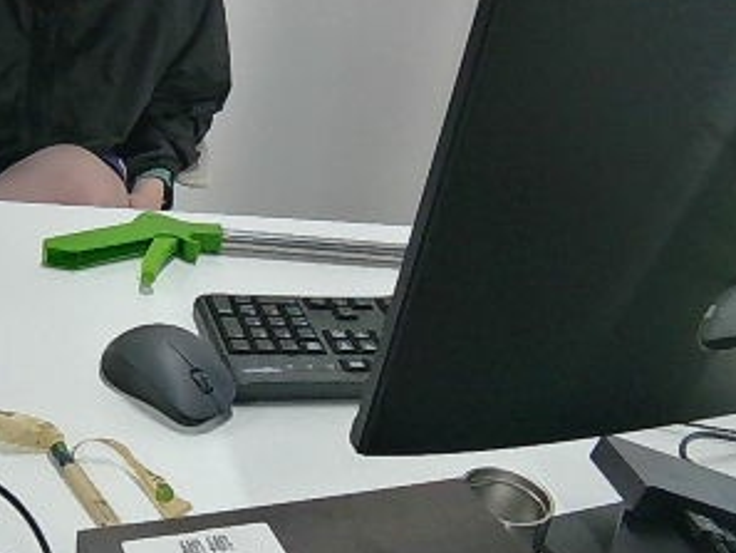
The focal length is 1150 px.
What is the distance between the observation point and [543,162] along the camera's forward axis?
0.483 meters

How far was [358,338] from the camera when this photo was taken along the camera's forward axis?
88.9 cm

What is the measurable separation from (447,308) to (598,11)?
0.133 metres

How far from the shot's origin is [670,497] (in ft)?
2.264

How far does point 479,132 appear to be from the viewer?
461mm

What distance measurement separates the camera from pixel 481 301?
20.12 inches

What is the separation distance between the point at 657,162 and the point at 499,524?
0.220 metres

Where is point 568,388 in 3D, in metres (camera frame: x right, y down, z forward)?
(0.096, 0.055, 0.566)

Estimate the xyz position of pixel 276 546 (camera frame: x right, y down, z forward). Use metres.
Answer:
(-0.046, 0.136, 0.569)

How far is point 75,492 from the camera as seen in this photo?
26.71 inches

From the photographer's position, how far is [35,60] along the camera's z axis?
1.402 meters

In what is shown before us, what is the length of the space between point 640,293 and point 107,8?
1.025 meters

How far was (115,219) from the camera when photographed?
1.033 m

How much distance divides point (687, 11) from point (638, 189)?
7.7cm

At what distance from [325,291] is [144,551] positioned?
1.540 feet

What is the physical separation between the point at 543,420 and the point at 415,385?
85 millimetres

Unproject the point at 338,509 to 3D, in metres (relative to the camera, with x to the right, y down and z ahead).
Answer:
(-0.015, 0.125, 0.607)

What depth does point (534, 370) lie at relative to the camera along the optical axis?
549 millimetres
